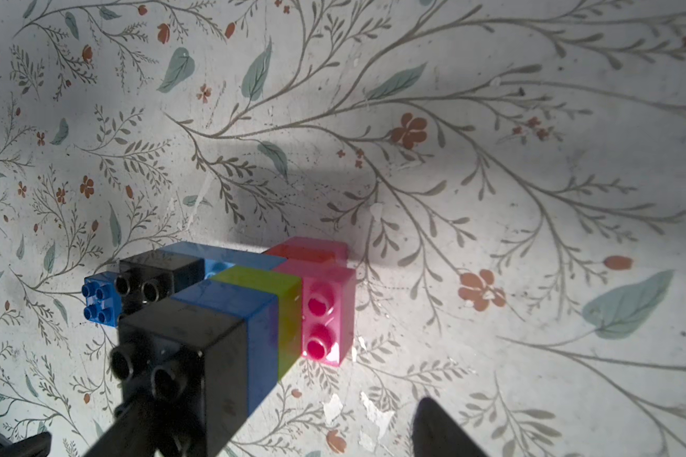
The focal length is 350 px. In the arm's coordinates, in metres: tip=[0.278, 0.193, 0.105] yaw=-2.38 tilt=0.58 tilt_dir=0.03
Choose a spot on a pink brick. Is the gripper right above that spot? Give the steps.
Pink brick: at (328, 281)
Spot straight below the gripper: (343, 347)
Offset right in the picture: about -0.006 m
Offset up in the picture: about 0.024 m
Picture right, in the arm's axes = (cos(yaw), sin(yaw)) = (cos(-2.38), sin(-2.38)) = (-0.724, -0.690)
Picture up, in the arm's axes = (-sin(yaw), cos(yaw)) = (0.690, -0.724)
Move = offset right * picture right + offset up * picture up = -0.006 * (-0.724, -0.690) + 0.024 * (0.690, -0.724) = (0.021, -0.013) m
New position = tip + move = (0.278, 0.193) + (0.021, -0.013) = (0.299, 0.180) m
Distance to move = sqrt(0.021^2 + (-0.013)^2) = 0.025 m
Lined up (within 0.02 m)? 0.025 >= 0.02, so no
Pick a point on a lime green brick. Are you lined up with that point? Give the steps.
Lime green brick: at (279, 283)
Spot straight below the gripper: (343, 347)
Offset right in the picture: about -0.020 m
Offset up in the picture: about 0.024 m
Picture right, in the arm's axes = (cos(yaw), sin(yaw)) = (cos(-2.38), sin(-2.38)) = (-0.724, -0.690)
Picture up, in the arm's axes = (-sin(yaw), cos(yaw)) = (0.690, -0.724)
Move = offset right * picture right + offset up * picture up = -0.020 * (-0.724, -0.690) + 0.024 * (0.690, -0.724) = (0.031, -0.004) m
New position = tip + move = (0.278, 0.193) + (0.031, -0.004) = (0.309, 0.189) m
Distance to move = sqrt(0.031^2 + (-0.004)^2) = 0.031 m
Lined up (within 0.02 m)? 0.031 >= 0.02, so no
